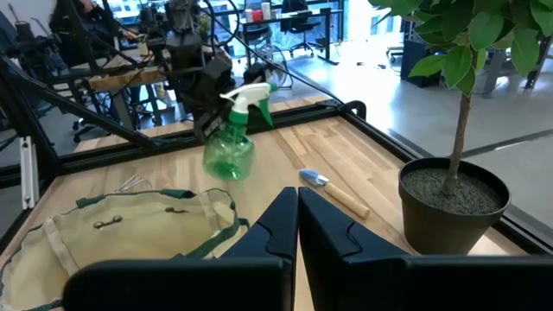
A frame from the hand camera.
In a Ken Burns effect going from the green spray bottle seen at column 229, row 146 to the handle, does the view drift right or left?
right
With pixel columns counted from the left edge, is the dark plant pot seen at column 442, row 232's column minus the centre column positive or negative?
positive
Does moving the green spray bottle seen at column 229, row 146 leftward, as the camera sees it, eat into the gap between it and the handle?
no
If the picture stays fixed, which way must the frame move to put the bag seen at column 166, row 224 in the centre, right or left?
left
